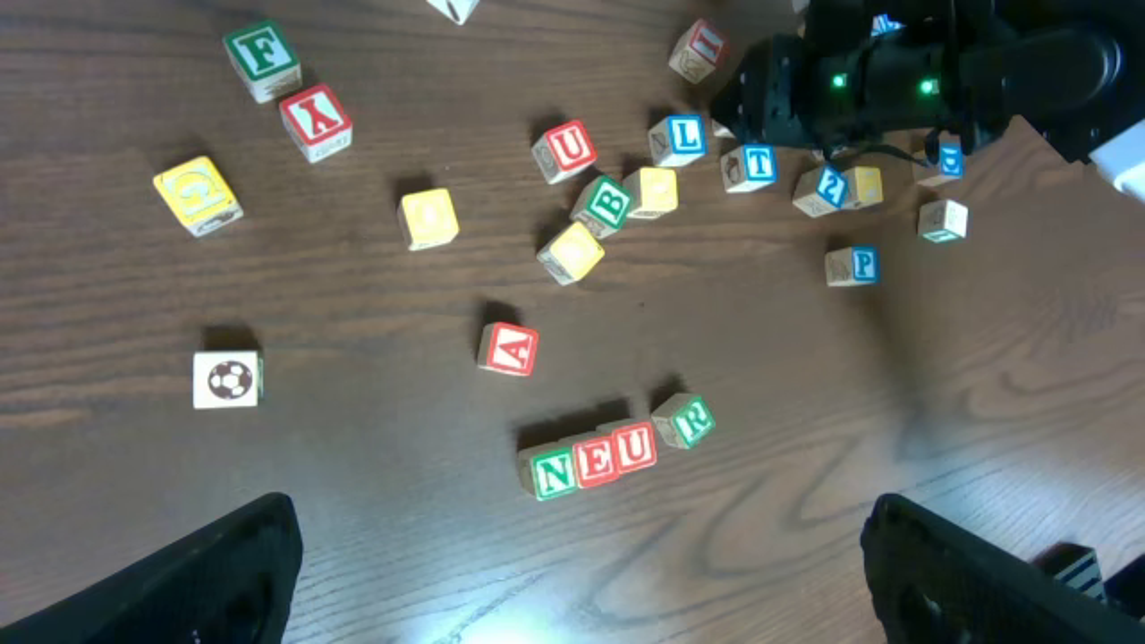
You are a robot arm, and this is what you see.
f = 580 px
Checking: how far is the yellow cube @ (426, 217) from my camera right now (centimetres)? about 35.9 centimetres
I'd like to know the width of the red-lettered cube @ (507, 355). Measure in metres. about 0.036 metres
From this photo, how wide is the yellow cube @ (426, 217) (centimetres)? about 3.2 centimetres
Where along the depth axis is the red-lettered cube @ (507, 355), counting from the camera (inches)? about 14.7 inches
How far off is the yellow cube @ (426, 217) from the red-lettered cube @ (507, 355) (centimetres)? about 9.9 centimetres
